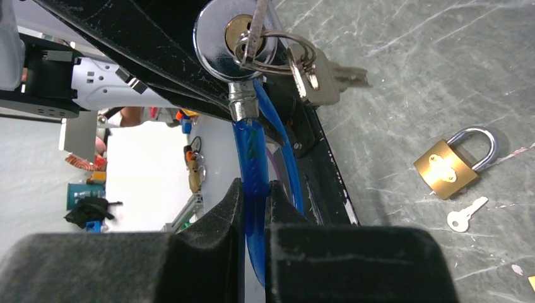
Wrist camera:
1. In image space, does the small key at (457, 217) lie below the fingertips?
yes
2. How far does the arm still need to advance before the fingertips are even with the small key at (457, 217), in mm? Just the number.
40
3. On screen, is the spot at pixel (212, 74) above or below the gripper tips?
above
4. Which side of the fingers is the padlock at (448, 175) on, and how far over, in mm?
176 to the right
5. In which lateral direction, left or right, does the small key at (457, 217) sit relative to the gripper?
right
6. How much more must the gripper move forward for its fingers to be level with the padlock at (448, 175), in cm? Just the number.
7.0
